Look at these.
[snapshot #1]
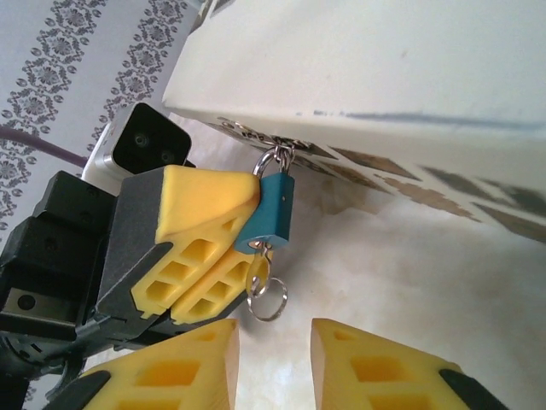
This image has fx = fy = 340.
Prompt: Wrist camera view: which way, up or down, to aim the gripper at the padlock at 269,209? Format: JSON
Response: {"result": "up"}

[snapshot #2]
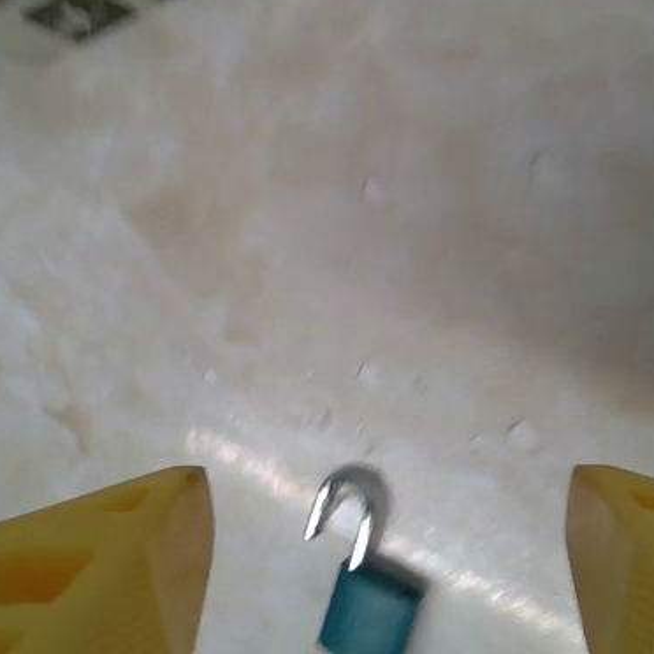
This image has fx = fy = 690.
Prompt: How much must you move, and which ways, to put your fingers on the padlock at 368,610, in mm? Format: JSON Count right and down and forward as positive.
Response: {"right_mm": -5, "down_mm": 102, "forward_mm": 57}

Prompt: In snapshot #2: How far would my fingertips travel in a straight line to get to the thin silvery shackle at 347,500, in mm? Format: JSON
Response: {"result_mm": 119}

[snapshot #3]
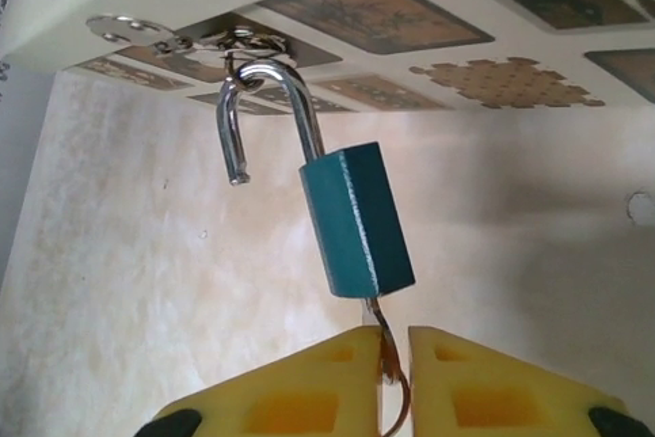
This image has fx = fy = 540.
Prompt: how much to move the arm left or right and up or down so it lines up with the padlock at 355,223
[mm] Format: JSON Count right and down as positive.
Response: {"right_mm": -7, "down_mm": -26}

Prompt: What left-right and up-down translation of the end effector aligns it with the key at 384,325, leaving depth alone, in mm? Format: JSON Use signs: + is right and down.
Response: {"right_mm": -2, "down_mm": -6}

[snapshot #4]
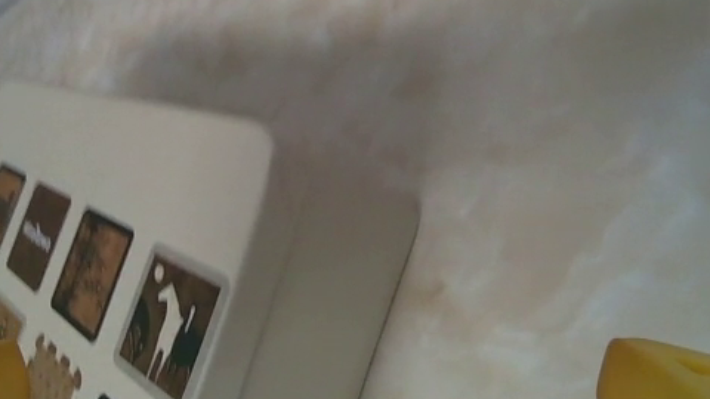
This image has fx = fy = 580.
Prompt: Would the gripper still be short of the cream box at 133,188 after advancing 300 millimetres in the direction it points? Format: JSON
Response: {"result": false}

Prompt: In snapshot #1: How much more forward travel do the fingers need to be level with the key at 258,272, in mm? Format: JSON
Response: {"result_mm": 43}

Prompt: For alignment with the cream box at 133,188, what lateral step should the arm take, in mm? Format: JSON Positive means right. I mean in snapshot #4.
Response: {"right_mm": -62}

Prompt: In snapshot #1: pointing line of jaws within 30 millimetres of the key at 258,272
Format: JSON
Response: {"result": true}

